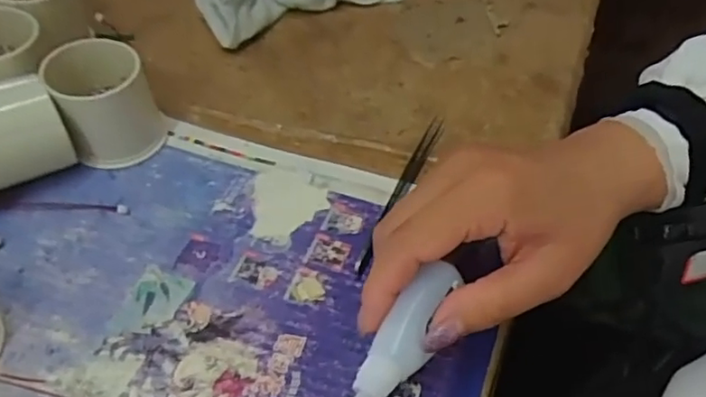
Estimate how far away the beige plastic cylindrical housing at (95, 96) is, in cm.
34.5
